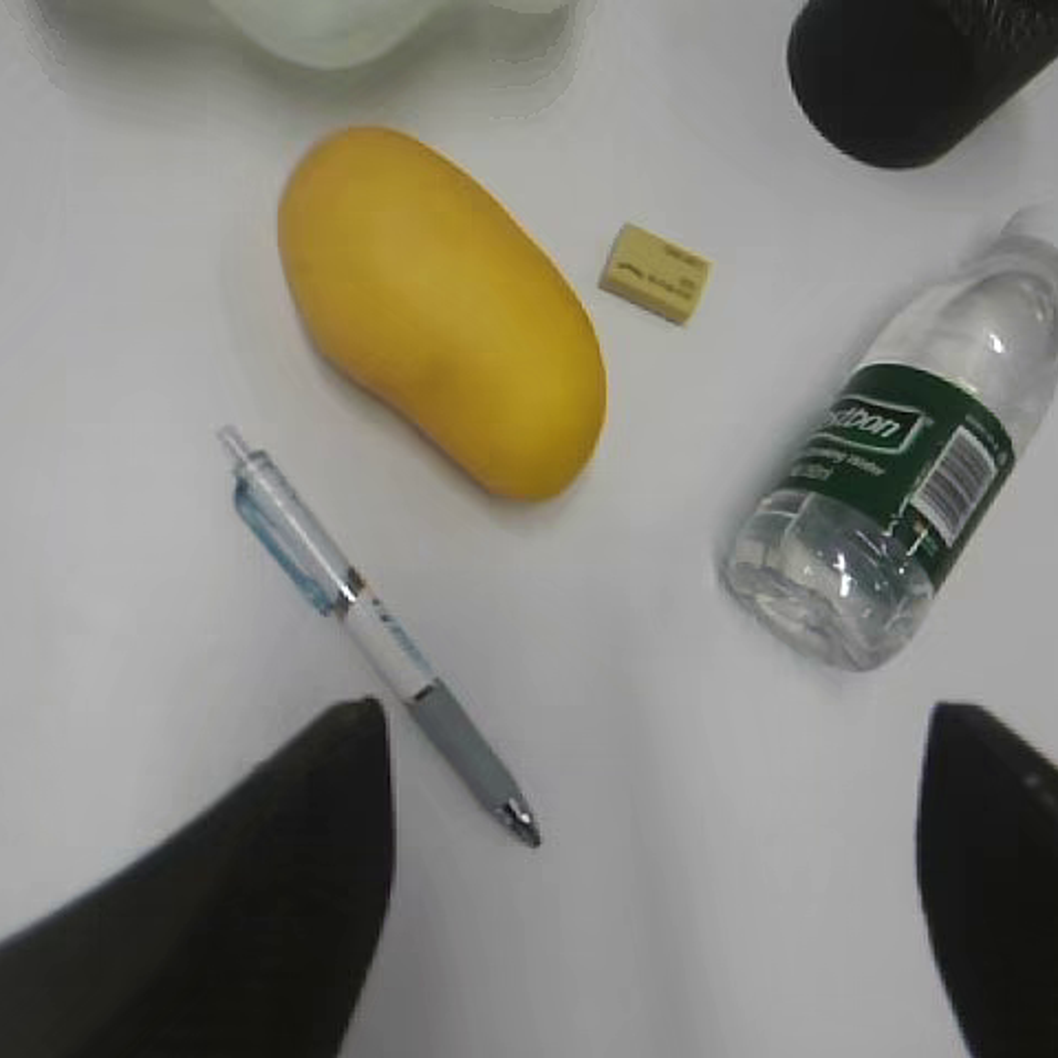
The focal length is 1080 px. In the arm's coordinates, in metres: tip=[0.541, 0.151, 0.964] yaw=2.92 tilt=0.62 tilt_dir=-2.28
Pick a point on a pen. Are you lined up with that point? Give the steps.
Pen: at (294, 538)
Going straight down, the gripper lands at: (417, 716)
Gap right in the image ≈ -0.035 m
Gap up in the image ≈ 0.049 m
Image right, in the arm's axes = (cos(yaw), sin(yaw)) = (cos(2.92), sin(2.92)) = (-0.976, 0.220)
Image up, in the arm's axes = (-sin(yaw), cos(yaw)) = (-0.220, -0.976)
Move = gap right × image right + gap up × image up = -0.035 × (-0.976, 0.220) + 0.049 × (-0.220, -0.976) = (0.023, -0.056) m
Target = tip + move = (0.541, 0.151) + (0.023, -0.056) = (0.564, 0.095) m
Distance to move = √(0.023² + (-0.056)²) = 0.061 m
Lined up (within 0.02 m)? 0.061 ≥ 0.02, so no
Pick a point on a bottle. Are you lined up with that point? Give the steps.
Bottle: at (847, 549)
Going straight down, the gripper lands at: (417, 716)
Gap right in the image ≈ 0.113 m
Gap up in the image ≈ 0.047 m
Image right, in the arm's axes = (cos(yaw), sin(yaw)) = (cos(2.92), sin(2.92)) = (-0.976, 0.220)
Image up, in the arm's axes = (-sin(yaw), cos(yaw)) = (-0.220, -0.976)
Move = gap right × image right + gap up × image up = 0.113 × (-0.976, 0.220) + 0.047 × (-0.220, -0.976) = (-0.121, -0.021) m
Target = tip + move = (0.541, 0.151) + (-0.121, -0.021) = (0.420, 0.130) m
Distance to move = √((-0.121)² + (-0.021)²) = 0.123 m
Lined up (within 0.02 m)? 0.123 ≥ 0.02, so no
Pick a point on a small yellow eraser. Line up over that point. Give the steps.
Small yellow eraser: at (653, 274)
Going straight down, the gripper lands at: (417, 716)
Gap right in the image ≈ 0.071 m
Gap up in the image ≈ 0.140 m
Image right, in the arm's axes = (cos(yaw), sin(yaw)) = (cos(2.92), sin(2.92)) = (-0.976, 0.220)
Image up, in the arm's axes = (-sin(yaw), cos(yaw)) = (-0.220, -0.976)
Move = gap right × image right + gap up × image up = 0.071 × (-0.976, 0.220) + 0.140 × (-0.220, -0.976) = (-0.100, -0.121) m
Target = tip + move = (0.541, 0.151) + (-0.100, -0.121) = (0.441, 0.030) m
Distance to move = √((-0.100)² + (-0.121)²) = 0.157 m
Lined up already (within 0.02 m)? 0.157 ≥ 0.02, so no
